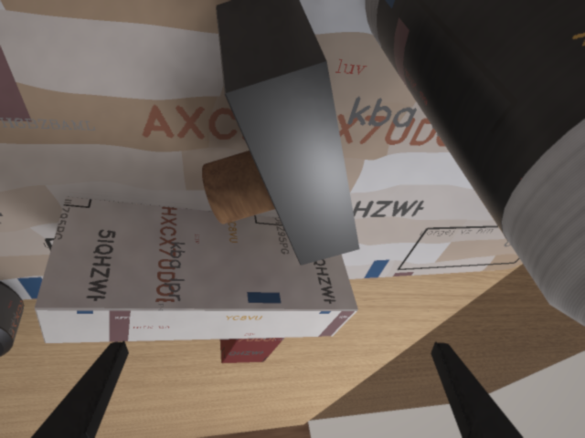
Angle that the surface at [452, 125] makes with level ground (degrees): 90°
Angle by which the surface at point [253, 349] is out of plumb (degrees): 90°
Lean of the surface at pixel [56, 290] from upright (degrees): 0°
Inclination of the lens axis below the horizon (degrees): 38°
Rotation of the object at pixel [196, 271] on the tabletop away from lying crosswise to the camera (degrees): 20°
